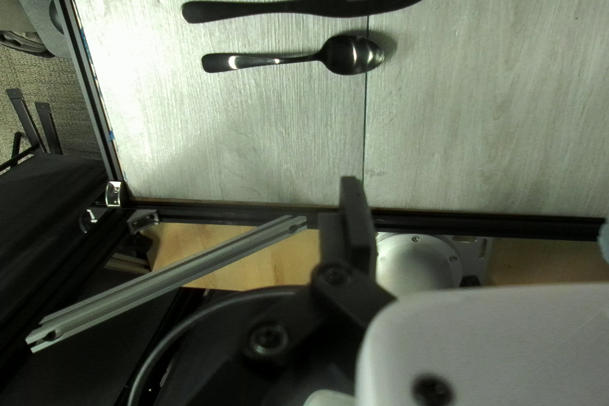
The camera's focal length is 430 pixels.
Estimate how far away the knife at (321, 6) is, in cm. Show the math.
Actual size ≈ 23.7 cm
Endpoints: (182, 14), (419, 1)
Size in the image = √((419 - 182)² + (14 - 1)²) = 237 px
Depth = focal length × actual size / size in the image = 430 × 23.7 / 237 = 43.0 cm
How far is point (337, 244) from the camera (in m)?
0.13
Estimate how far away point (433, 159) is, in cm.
48.8
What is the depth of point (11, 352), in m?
0.37
